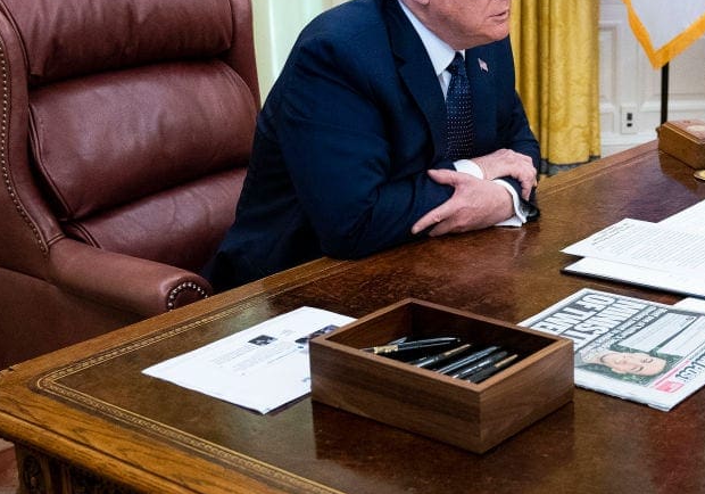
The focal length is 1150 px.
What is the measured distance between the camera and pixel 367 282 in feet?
5.68

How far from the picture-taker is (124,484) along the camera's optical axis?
119 cm

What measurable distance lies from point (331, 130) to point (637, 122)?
3.34 meters

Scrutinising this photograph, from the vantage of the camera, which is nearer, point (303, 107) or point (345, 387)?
point (345, 387)

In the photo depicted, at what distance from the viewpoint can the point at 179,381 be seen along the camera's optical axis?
1392mm

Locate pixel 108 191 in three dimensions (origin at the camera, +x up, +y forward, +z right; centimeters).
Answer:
(11, 234, -49)

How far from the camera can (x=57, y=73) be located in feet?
7.55

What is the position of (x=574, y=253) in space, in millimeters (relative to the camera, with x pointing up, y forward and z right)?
(-10, 1794, 350)

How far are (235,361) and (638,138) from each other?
3877 millimetres

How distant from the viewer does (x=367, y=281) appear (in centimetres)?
174

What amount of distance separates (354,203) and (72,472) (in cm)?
70

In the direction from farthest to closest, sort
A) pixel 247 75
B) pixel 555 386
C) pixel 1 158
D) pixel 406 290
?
pixel 247 75, pixel 1 158, pixel 406 290, pixel 555 386

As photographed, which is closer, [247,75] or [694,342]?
[694,342]

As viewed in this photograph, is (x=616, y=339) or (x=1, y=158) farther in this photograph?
(x=1, y=158)

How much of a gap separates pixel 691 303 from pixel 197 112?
1307mm

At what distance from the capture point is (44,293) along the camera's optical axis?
90.7 inches

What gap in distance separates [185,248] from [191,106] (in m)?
0.31

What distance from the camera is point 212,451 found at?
3.97 feet

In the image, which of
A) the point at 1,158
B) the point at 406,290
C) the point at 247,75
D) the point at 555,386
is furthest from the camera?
the point at 247,75

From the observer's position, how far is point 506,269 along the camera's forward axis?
5.73 feet

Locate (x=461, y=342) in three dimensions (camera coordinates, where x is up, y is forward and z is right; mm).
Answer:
(-110, 1336, 126)

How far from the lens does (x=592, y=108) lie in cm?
481

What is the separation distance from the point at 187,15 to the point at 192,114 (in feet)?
0.72
